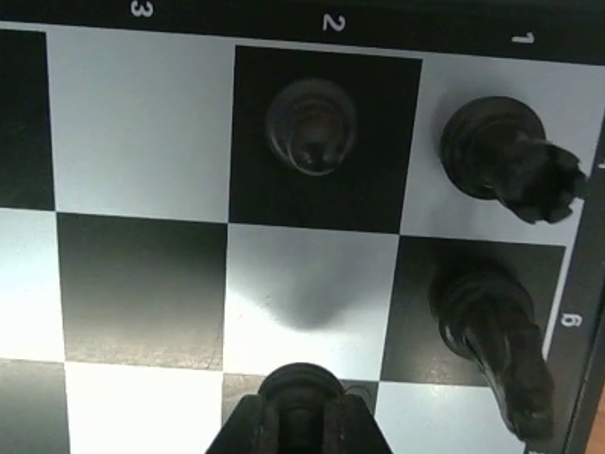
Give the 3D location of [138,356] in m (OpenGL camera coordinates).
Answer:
(-0.033, -0.026, -0.119)

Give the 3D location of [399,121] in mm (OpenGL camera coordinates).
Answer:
(17, 18, -104)

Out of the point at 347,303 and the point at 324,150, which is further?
the point at 347,303

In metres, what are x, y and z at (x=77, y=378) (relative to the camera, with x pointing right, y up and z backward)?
(-0.046, -0.030, -0.120)

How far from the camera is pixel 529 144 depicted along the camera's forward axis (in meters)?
0.081

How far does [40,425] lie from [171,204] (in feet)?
0.188

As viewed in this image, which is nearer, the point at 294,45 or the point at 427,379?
the point at 294,45

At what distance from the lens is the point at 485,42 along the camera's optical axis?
10.0cm

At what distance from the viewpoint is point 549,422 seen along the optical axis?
0.088 meters

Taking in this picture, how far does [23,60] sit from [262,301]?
2.36 inches

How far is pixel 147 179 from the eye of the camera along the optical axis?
10.7 centimetres

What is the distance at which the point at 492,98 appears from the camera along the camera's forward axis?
100 mm

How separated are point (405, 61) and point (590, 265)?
53 millimetres

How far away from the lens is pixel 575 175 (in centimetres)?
7.9

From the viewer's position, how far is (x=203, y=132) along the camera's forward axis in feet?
0.342

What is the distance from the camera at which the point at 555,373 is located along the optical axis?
121 millimetres

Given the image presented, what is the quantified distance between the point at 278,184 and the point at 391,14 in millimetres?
35

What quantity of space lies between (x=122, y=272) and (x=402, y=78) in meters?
0.062

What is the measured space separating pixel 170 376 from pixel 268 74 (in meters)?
0.063

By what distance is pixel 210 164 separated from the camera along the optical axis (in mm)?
106
